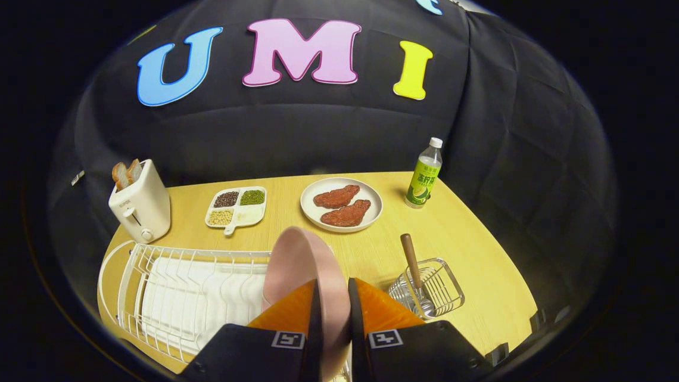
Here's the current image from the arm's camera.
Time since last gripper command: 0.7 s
Distance, the point located at [414, 266] to point [308, 98]? (Unit: inches) Close to 21.0 inches.
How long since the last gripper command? 0.7 s
quick check: the point located at [414, 266] or the bottle located at [426, 174] closer to cam? The point located at [414, 266] is in front.
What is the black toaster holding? The toaster is white, not black, and it is holding slices of bread.
the depth at point [212, 165]? (Unit: inches) Depth: 20.9 inches.
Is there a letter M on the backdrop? Yes, there is.
Estimate the real-world distance between the bottle located at [426, 174] and the table located at [486, 242]. (Unit: inches) Around 10.6 inches, point to point.
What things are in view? In view are a toaster with bread, a dish rack, a pink plate, a divided dish of small foods, a plate of meat, a bottle, a wire basket with a wooden-handled utensil, and letters on a dark backdrop.
